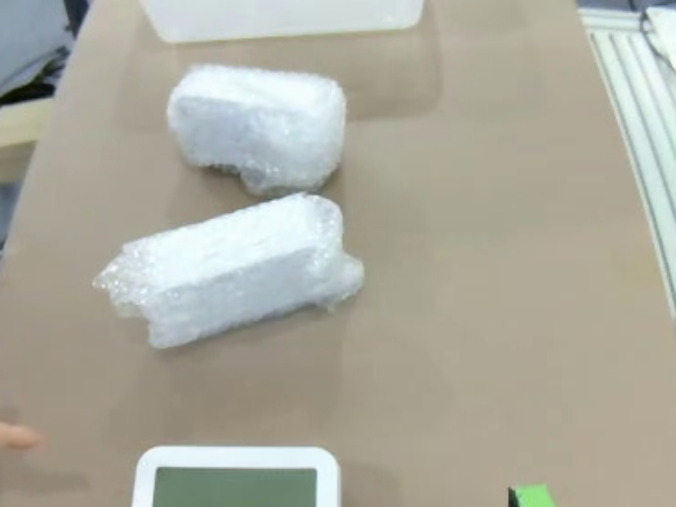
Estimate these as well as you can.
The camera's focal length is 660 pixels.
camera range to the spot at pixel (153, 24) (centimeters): 68.0
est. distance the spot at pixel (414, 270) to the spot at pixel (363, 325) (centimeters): 6.4
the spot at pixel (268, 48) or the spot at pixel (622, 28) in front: spot at pixel (268, 48)
